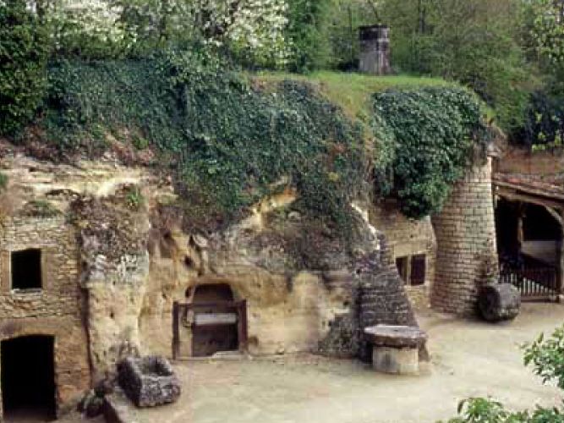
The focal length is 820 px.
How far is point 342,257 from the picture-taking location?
16932 millimetres

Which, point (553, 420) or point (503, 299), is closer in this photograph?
point (553, 420)

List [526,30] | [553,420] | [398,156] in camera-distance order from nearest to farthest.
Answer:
[553,420] → [398,156] → [526,30]

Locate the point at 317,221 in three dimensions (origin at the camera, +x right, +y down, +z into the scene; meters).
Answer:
(0.73, 0.20, 17.03)

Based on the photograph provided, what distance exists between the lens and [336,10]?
26933mm

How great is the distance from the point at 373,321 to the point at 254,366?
2595 millimetres

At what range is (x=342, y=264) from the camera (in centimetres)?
1692

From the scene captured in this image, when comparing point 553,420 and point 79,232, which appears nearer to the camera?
point 553,420

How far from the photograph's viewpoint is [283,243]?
54.7 feet

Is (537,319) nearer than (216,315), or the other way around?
(216,315)

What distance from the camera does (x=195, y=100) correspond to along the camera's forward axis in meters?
16.4

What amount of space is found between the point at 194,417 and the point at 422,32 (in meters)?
17.7

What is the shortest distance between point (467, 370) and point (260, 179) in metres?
5.65

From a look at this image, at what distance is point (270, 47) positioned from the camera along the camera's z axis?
18.8 metres

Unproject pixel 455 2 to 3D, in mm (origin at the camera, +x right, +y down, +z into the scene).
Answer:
(5532, -6669, 26594)

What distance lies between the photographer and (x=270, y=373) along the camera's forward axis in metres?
15.7

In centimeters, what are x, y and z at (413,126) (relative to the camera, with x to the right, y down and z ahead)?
(312, -203, 1980)

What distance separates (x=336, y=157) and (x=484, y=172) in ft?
18.6

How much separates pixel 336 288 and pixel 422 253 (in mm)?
4925

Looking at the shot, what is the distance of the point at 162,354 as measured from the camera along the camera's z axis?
16.2 m

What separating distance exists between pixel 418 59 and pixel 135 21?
11.8 meters

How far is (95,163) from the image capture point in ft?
49.3

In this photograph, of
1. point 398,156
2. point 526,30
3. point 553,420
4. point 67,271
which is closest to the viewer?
point 553,420
